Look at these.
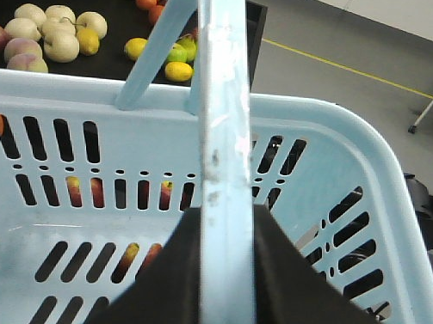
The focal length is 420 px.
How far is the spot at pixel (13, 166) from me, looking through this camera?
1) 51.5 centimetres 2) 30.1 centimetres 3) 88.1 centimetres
2
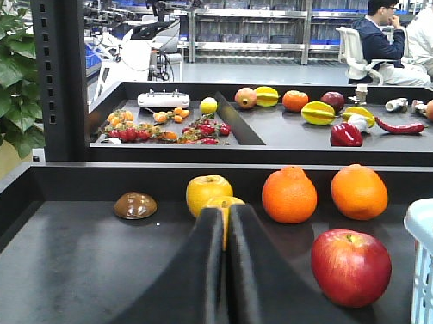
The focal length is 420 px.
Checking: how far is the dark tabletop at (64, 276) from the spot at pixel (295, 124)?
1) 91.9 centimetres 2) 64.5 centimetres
1
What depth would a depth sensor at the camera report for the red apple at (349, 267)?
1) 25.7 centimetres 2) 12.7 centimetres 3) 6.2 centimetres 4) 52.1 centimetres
4
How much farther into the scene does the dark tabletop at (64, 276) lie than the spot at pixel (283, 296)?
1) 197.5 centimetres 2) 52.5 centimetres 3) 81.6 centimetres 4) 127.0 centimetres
2
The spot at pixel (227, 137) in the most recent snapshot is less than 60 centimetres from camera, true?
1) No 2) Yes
1
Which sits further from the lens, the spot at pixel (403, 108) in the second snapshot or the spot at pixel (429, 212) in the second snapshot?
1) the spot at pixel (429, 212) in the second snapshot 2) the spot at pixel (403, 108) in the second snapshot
2
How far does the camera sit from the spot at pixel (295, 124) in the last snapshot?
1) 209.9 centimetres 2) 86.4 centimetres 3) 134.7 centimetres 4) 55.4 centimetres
3
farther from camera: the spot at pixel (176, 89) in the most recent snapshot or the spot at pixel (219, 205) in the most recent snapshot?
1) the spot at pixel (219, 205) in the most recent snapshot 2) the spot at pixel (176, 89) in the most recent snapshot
2
